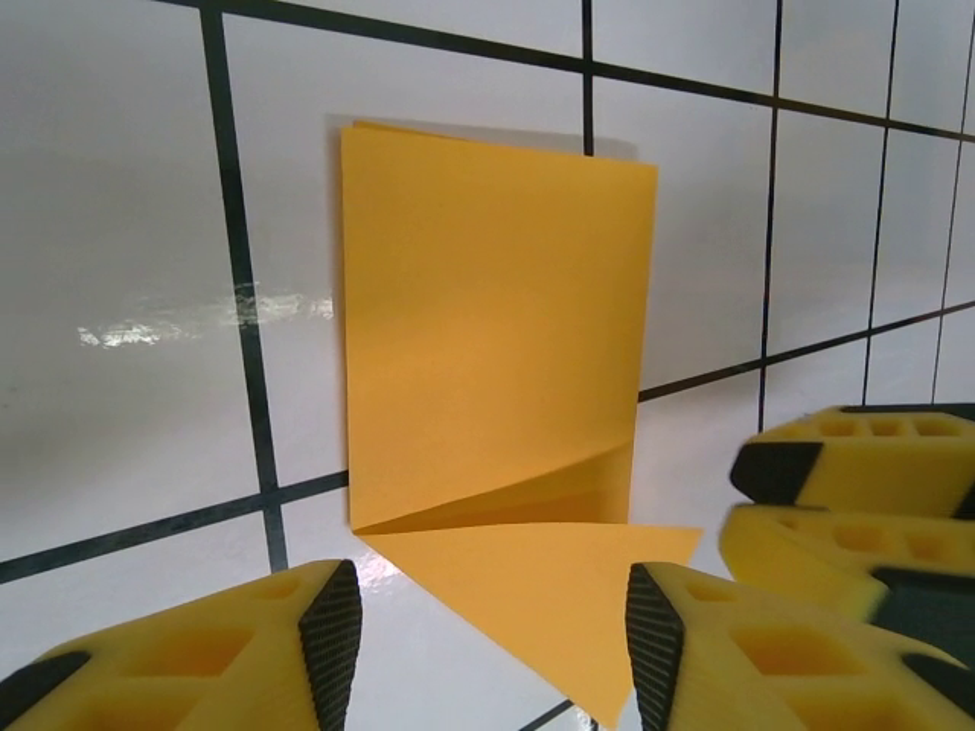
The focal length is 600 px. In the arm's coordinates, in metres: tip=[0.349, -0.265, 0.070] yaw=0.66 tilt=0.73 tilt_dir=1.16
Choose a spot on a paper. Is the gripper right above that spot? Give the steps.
Paper: pixel (488, 335)
Where the gripper would land: (334, 487)
Error right in the image ≈ 0.044 m
Error up in the image ≈ 0.033 m
Image right, in the arm's axes = (cos(yaw), sin(yaw)) = (cos(0.66), sin(0.66)) = (0.790, 0.613)
Image up, in the arm's axes = (-sin(yaw), cos(yaw)) = (-0.613, 0.790)
Move = error right * image right + error up * image up = 0.044 * (0.790, 0.613) + 0.033 * (-0.613, 0.790) = (0.015, 0.053) m
New position = tip + move = (0.349, -0.265) + (0.015, 0.053) = (0.364, -0.212) m
Length of the move = sqrt(0.015^2 + 0.053^2) = 0.055 m
Lined up (within 0.02 m)? 0.055 >= 0.02, so no
